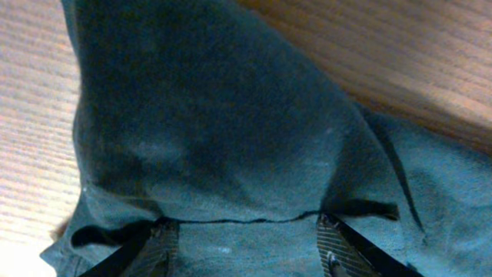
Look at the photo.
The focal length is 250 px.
The off-center distance of the garment at pixel x=224, y=141 from the gripper centerline is 7mm to the left.
Looking through the wrist camera, the vertical separation between the gripper's forward line and the garment at pixel x=224, y=141 is 35mm up.
The garment at pixel x=224, y=141 appears at a camera distance of 83mm.
